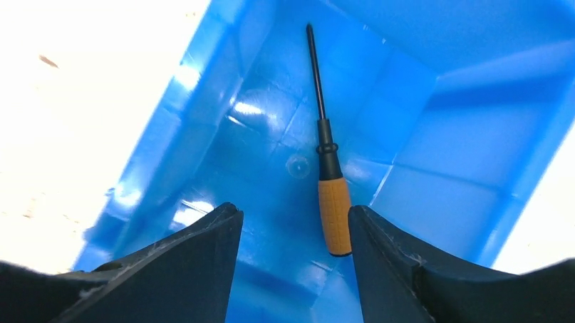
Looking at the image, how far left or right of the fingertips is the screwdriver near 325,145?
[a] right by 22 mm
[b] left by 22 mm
a
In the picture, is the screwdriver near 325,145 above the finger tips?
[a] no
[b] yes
b
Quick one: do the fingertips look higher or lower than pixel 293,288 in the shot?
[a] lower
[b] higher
b
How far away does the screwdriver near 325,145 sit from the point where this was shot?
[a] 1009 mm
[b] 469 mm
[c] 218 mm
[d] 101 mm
c
